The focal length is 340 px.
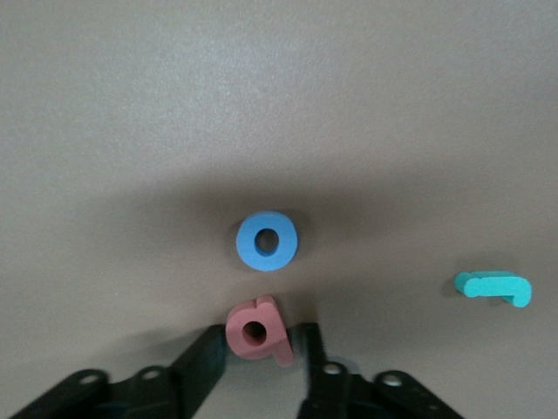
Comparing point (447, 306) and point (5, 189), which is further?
point (447, 306)

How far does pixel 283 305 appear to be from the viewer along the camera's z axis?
0.498ft

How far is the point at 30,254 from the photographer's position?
138 millimetres

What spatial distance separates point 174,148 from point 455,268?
13.5 centimetres

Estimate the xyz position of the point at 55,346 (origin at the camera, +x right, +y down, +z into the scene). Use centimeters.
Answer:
(-9.9, 5.8, 14.6)

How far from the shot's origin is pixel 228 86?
0.435 ft

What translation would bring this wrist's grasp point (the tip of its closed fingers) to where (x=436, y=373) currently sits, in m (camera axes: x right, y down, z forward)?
(0.086, 0.016, 0.000)

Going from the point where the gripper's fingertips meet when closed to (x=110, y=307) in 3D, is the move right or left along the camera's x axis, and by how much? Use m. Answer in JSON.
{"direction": "left", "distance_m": 0.064}

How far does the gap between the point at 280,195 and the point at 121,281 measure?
77mm

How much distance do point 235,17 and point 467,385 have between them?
199 mm

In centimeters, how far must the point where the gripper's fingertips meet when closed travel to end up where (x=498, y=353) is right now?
11.8

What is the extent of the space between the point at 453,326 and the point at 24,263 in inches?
7.60

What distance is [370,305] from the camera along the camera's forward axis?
155 millimetres

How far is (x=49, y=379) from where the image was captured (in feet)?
0.488

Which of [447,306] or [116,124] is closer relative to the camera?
[116,124]

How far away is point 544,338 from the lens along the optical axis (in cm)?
16.6

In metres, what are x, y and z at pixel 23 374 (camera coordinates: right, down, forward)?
(-0.114, 0.070, 0.147)

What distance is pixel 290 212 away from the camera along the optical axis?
0.144m

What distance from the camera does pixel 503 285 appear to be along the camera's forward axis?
5.93 inches

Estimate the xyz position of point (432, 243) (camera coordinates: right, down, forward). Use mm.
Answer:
(68, 13, 152)

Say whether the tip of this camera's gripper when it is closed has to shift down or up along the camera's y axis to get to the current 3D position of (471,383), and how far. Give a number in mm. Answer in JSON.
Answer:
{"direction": "down", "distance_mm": 23}

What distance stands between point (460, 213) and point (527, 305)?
0.060 metres

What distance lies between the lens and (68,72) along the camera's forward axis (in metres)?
0.127

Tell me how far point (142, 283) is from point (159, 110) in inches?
2.85
